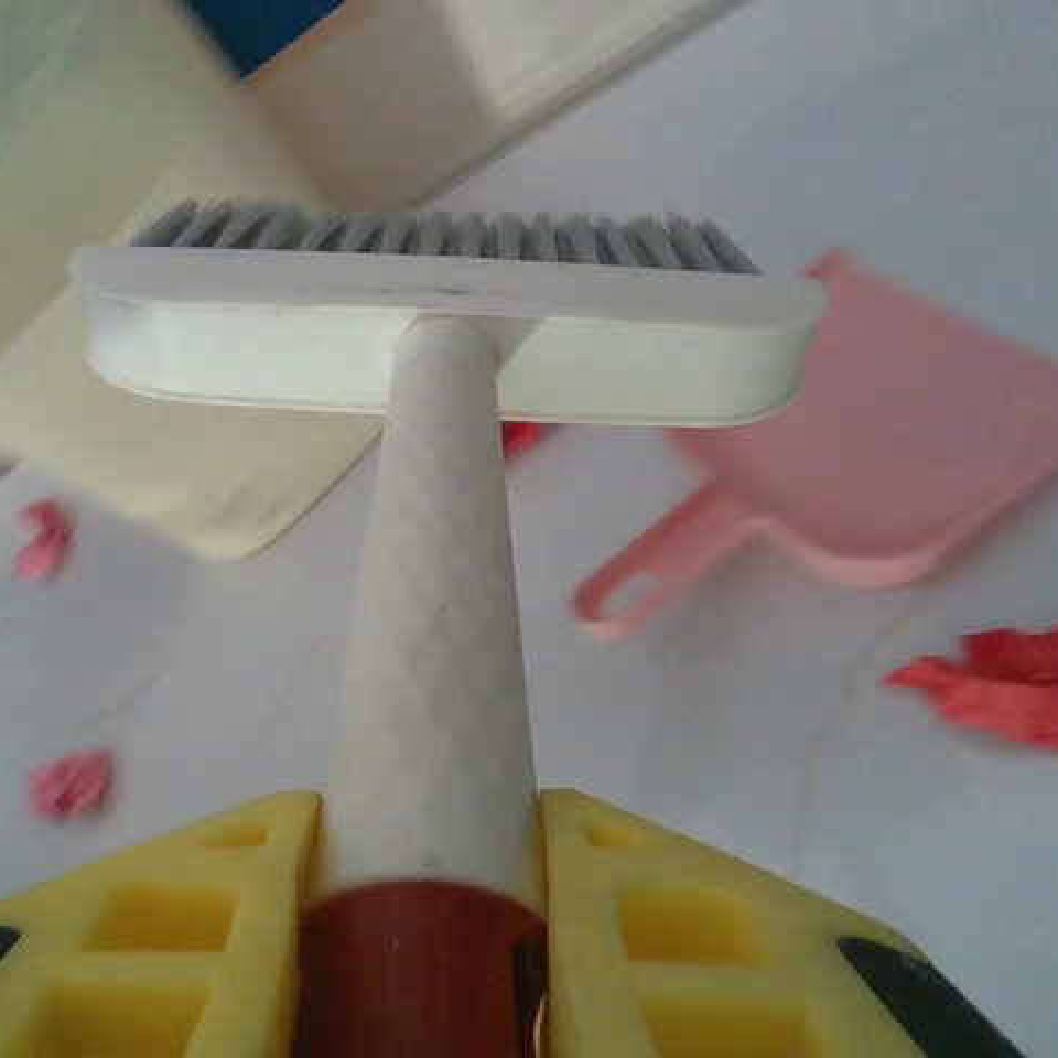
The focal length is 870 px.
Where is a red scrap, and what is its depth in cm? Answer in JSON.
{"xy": [1041, 688], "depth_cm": 26.1}
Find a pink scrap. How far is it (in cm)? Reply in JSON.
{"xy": [71, 783], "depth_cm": 49.3}
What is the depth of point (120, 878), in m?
0.07
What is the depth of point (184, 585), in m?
0.56
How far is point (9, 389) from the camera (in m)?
0.39
